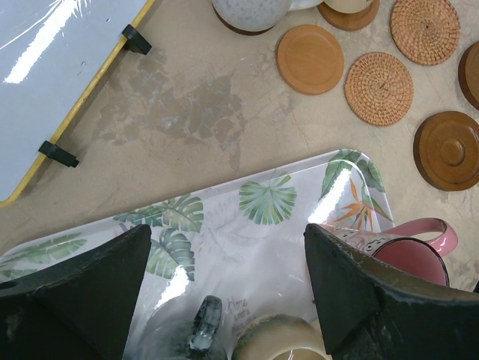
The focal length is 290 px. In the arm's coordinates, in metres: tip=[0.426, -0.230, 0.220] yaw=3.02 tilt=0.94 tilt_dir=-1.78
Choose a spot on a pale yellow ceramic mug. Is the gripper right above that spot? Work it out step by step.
Pale yellow ceramic mug: at (280, 337)
Spot straight below the gripper: (213, 221)
Error right in the picture ≈ 0.059 m
Error up in the picture ≈ -0.103 m
Picture right, in the arm's axes = (cos(yaw), sin(yaw)) = (cos(3.02), sin(3.02)) = (-0.993, 0.121)
Picture up, in the arm's axes = (-sin(yaw), cos(yaw)) = (-0.121, -0.993)
Move = error right × picture right + error up × picture up = 0.059 × (-0.993, 0.121) + (-0.103) × (-0.121, -0.993) = (-0.046, 0.109) m
New position = tip + move = (0.426, -0.230) + (-0.046, 0.109) = (0.380, -0.121) m
Length of the move = √((-0.046)² + 0.109²) = 0.118 m
Lined up (within 0.02 m)? 0.118 ≥ 0.02, so no
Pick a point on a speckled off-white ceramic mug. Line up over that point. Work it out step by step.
Speckled off-white ceramic mug: at (248, 15)
Spot straight below the gripper: (213, 221)
Error right in the picture ≈ 0.032 m
Error up in the picture ≈ 0.218 m
Picture right, in the arm's axes = (cos(yaw), sin(yaw)) = (cos(3.02), sin(3.02)) = (-0.993, 0.121)
Picture up, in the arm's axes = (-sin(yaw), cos(yaw)) = (-0.121, -0.993)
Move = error right × picture right + error up × picture up = 0.032 × (-0.993, 0.121) + 0.218 × (-0.121, -0.993) = (-0.058, -0.213) m
New position = tip + move = (0.426, -0.230) + (-0.058, -0.213) = (0.368, -0.443) m
Length of the move = √((-0.058)² + (-0.213)²) = 0.221 m
Lined up already (within 0.02 m)? 0.221 ≥ 0.02, so no
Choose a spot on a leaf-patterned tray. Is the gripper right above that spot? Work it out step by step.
Leaf-patterned tray: at (212, 232)
Spot straight below the gripper: (213, 221)
Error right in the picture ≈ -0.002 m
Error up in the picture ≈ -0.011 m
Picture right, in the arm's axes = (cos(yaw), sin(yaw)) = (cos(3.02), sin(3.02)) = (-0.993, 0.121)
Picture up, in the arm's axes = (-sin(yaw), cos(yaw)) = (-0.121, -0.993)
Move = error right × picture right + error up × picture up = -0.002 × (-0.993, 0.121) + (-0.011) × (-0.121, -0.993) = (0.003, 0.011) m
New position = tip + move = (0.426, -0.230) + (0.003, 0.011) = (0.429, -0.219) m
Length of the move = √(0.003² + 0.011²) = 0.011 m
Lined up (within 0.02 m)? 0.011 < 0.02, so yes
